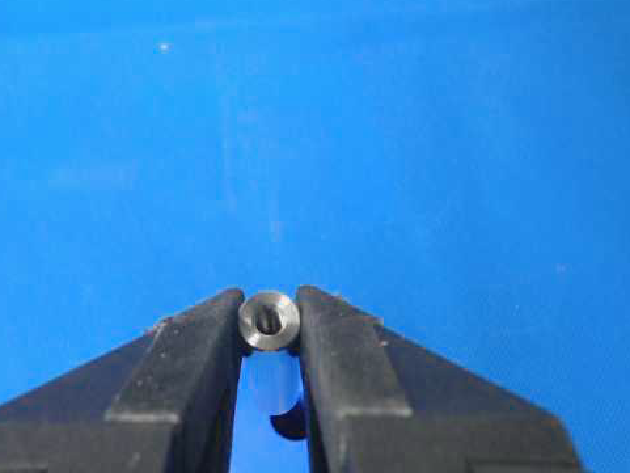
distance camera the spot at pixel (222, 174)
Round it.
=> Around 30 cm.
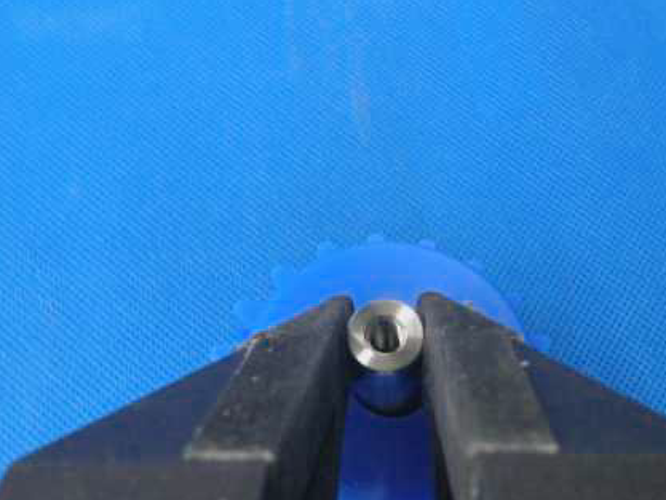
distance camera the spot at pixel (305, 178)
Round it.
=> Around 23 cm.
